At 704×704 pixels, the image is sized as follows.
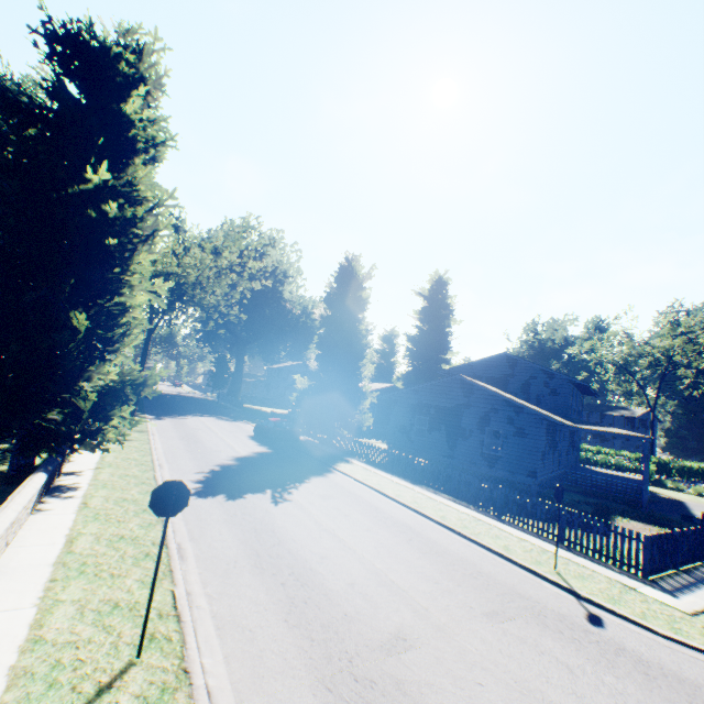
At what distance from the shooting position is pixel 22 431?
11.0m

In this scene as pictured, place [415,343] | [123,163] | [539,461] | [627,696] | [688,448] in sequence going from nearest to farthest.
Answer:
1. [627,696]
2. [123,163]
3. [539,461]
4. [415,343]
5. [688,448]

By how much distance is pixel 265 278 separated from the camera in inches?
2250

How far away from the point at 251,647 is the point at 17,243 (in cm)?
1272

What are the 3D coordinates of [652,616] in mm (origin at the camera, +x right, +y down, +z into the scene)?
(6918, 6083, 8094)

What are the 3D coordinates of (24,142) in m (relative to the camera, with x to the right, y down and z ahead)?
(-9.30, -5.96, 10.01)

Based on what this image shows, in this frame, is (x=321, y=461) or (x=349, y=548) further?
(x=321, y=461)

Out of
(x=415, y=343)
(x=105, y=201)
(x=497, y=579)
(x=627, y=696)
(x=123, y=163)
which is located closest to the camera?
(x=627, y=696)

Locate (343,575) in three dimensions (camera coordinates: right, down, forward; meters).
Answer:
(-0.19, 5.08, 7.99)

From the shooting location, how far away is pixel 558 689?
18.0ft

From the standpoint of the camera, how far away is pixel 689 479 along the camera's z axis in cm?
4859

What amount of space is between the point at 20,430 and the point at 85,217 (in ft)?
23.0

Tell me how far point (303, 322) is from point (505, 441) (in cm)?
4187

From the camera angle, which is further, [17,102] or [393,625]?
[17,102]

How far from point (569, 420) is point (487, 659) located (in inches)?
959

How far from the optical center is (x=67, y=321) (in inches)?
409

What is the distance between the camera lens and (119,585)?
6.24 meters

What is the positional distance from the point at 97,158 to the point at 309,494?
14.5 metres

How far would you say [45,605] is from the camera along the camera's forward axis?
5.48m

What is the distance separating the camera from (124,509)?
952 centimetres

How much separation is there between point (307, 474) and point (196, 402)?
41054 mm

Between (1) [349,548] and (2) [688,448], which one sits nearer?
(1) [349,548]

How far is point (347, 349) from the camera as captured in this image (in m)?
27.3
